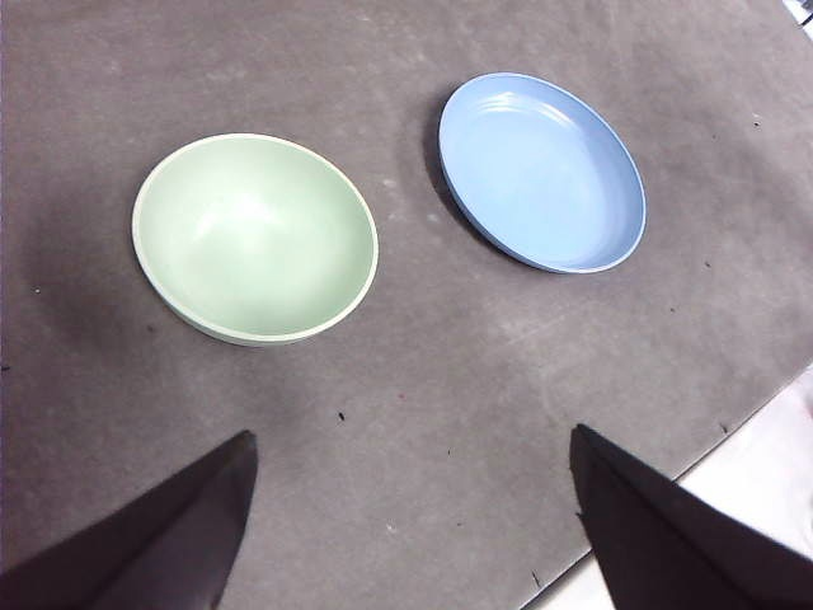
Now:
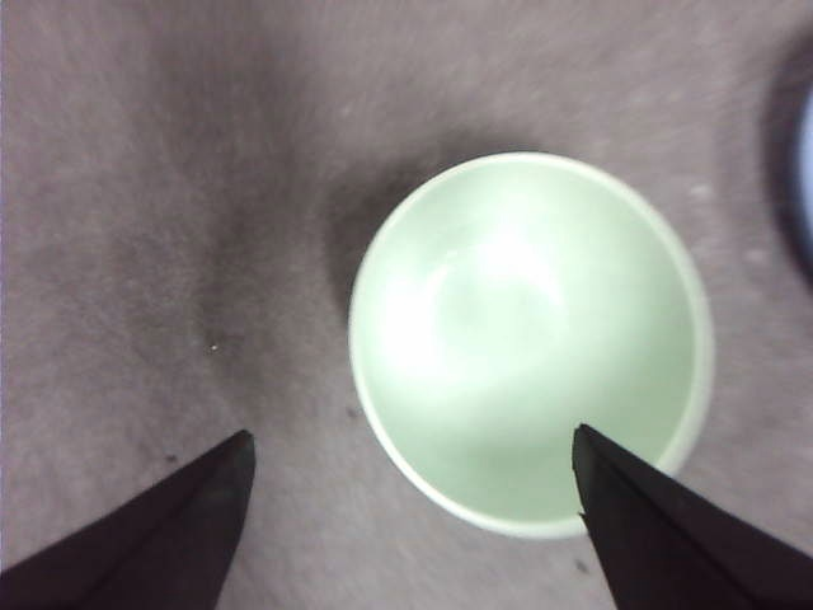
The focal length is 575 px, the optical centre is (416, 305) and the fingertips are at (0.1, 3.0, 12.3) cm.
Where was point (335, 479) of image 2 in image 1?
[142, 373]
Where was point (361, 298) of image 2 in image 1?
[139, 231]
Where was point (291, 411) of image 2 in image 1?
[101, 330]
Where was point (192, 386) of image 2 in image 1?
[19, 317]
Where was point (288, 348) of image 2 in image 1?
[96, 288]
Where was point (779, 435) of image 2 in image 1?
[465, 320]
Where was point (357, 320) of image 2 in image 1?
[141, 246]
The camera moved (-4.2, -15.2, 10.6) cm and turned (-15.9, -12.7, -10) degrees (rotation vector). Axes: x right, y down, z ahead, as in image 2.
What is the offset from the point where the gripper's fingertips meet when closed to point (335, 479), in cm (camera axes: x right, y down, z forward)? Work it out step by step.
In image 1: (142, 373)
Lens distortion: small
With the camera's turn undone = (142, 373) rotated by (15.9, 12.7, 10) degrees = (289, 178)
Shift in y = 178 - 479 = -301 px
Pixels from centre = 178 - 305 = -127 px
Depth = (focal length · move down - pixels from centre · move ahead) / shift = (575 · (-15.2) - (-127) · 10.6) / (-301) = (-8740 - (-1346.2)) / (-301) = -7393.8 / (-301) = 24.6 cm
Right of the camera = (x - centre x) · depth / focal length = (335 - 416) · 24.6 / 575 = -3.5 cm
Down from the camera = (y - centre y) · depth / focal length = (479 - 305) · 24.6 / 575 = 7.4 cm
Offset = (right, down, depth) - fingertips = (-3.5, 7.4, 24.6) - (0.1, 3.0, 12.3) = (-3.6, 4.4, 12.3) cm
Between the fingers? no
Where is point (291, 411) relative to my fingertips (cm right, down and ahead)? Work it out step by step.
In image 1: (101, 330)
Lens distortion: small
With the camera's turn undone = (101, 330) rotated by (15.9, 12.7, 10) degrees = (257, 131)
Shift in y = 131 - 411 = -280 px
Pixels from centre = 131 - 305 = -174 px
Depth = (focal length · move down - pixels from centre · move ahead) / shift = (575 · (-15.2) - (-174) · 10.6) / (-280) = (-8740 - (-1844.4)) / (-280) = -6895.6 / (-280) = 24.6 cm
Right of the camera = (x - centre x) · depth / focal length = (291 - 416) · 24.6 / 575 = -5.3 cm
Down from the camera = (y - centre y) · depth / focal length = (411 - 305) · 24.6 / 575 = 4.5 cm
Offset = (right, down, depth) - fingertips = (-5.3, 4.5, 24.6) - (0.1, 3.0, 12.3) = (-5.4, 1.5, 12.3) cm
Between the fingers? no
